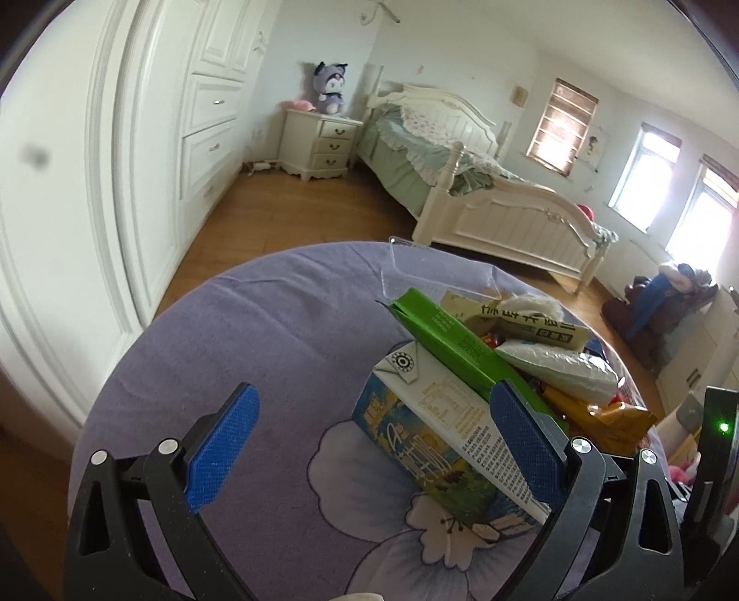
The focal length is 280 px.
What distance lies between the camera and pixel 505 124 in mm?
2852

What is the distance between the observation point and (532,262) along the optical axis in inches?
69.81

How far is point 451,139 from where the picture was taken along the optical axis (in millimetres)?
2694

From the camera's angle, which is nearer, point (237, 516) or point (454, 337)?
point (237, 516)

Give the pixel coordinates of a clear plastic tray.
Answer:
(439, 272)

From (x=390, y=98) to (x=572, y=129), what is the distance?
2.484 meters

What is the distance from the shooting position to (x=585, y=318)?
178.1cm

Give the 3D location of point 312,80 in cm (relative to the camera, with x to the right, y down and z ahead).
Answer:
(-50.8, -200.4, 187.9)

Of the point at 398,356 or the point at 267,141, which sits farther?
the point at 267,141

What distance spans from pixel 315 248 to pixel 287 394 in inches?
6.27

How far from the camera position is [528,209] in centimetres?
146.8

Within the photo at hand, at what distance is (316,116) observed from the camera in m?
1.873

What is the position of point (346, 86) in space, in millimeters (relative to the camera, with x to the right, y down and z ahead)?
(-250, -2250, 2250)

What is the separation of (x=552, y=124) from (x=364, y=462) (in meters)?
4.316

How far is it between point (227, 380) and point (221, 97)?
1360 millimetres

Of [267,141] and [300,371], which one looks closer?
[300,371]

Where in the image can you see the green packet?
[452, 341]

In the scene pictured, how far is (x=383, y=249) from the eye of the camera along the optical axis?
0.309 metres

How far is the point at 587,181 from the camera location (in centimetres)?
263.2
